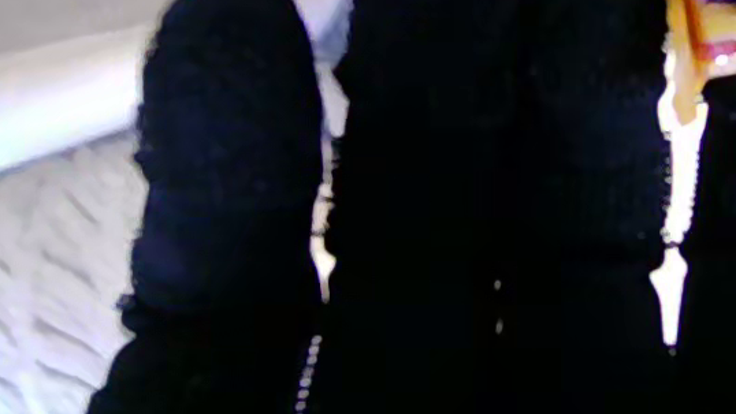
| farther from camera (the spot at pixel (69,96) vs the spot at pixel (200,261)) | the spot at pixel (69,96) |
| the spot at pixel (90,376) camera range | 30.9 cm |
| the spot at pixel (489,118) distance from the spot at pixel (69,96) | 25.0 cm |
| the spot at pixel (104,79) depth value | 30.5 cm |
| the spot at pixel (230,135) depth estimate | 9.0 cm |
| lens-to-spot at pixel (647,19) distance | 8.9 cm |
